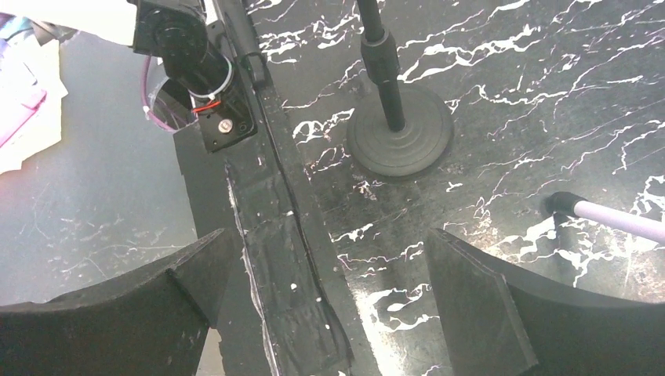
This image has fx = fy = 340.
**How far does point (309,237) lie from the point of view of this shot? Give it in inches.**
About 14.1 in.

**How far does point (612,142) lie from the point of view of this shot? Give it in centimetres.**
About 30.1 cm.

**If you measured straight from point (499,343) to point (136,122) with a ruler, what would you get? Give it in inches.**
About 20.5 in.

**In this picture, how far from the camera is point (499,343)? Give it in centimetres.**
About 8.3 cm.

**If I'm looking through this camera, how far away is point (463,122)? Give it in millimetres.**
About 345 mm.

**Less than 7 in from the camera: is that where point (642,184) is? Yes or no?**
No.

